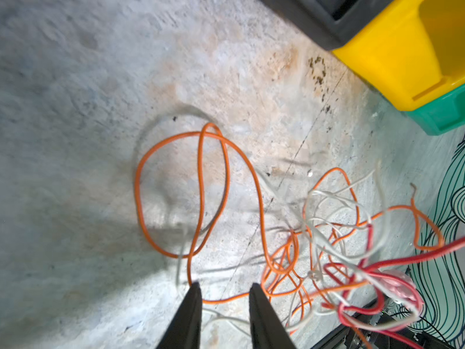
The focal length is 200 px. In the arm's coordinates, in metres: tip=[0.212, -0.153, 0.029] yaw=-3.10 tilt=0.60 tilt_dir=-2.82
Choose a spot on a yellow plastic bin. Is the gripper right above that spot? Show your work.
Yellow plastic bin: at (429, 44)
Where the gripper would land: (198, 260)
Offset right in the image: about 0.117 m
Offset up in the image: about 0.110 m
Image right, in the arm's axes = (cos(yaw), sin(yaw)) = (cos(-3.10), sin(-3.10)) = (-0.999, -0.042)
Image up, in the arm's axes = (-sin(yaw), cos(yaw)) = (0.042, -0.999)
Move = offset right * image right + offset up * image up = 0.117 * (-0.999, -0.042) + 0.110 * (0.042, -0.999) = (-0.112, -0.115) m
Target = tip + move = (0.212, -0.153) + (-0.112, -0.115) = (0.100, -0.268) m
Distance to move = sqrt((-0.112)^2 + (-0.115)^2) = 0.161 m
Lined up (within 0.02 m)? 0.161 >= 0.02, so no
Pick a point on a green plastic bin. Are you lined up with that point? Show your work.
Green plastic bin: at (442, 110)
Where the gripper would land: (198, 260)
Offset right in the image: about 0.218 m
Offset up in the image: about 0.079 m
Image right, in the arm's axes = (cos(yaw), sin(yaw)) = (cos(-3.10), sin(-3.10)) = (-0.999, -0.042)
Image up, in the arm's axes = (-sin(yaw), cos(yaw)) = (0.042, -0.999)
Move = offset right * image right + offset up * image up = 0.218 * (-0.999, -0.042) + 0.079 * (0.042, -0.999) = (-0.214, -0.088) m
Target = tip + move = (0.212, -0.153) + (-0.214, -0.088) = (-0.002, -0.241) m
Distance to move = sqrt((-0.214)^2 + (-0.088)^2) = 0.231 m
Lined up (within 0.02 m)? 0.231 >= 0.02, so no
